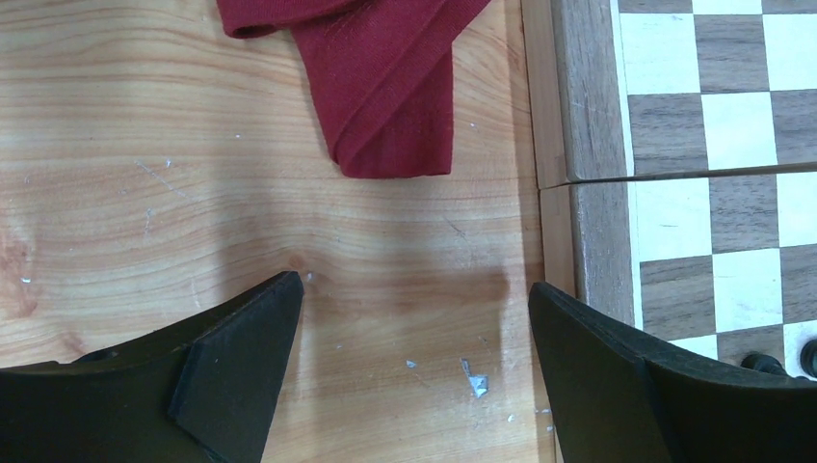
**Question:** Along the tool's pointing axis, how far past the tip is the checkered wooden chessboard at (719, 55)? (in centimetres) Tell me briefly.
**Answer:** About 7.0 cm.

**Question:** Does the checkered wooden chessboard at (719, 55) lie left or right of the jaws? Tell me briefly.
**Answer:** The checkered wooden chessboard at (719, 55)? right.

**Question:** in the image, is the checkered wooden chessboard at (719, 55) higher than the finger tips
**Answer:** Yes.

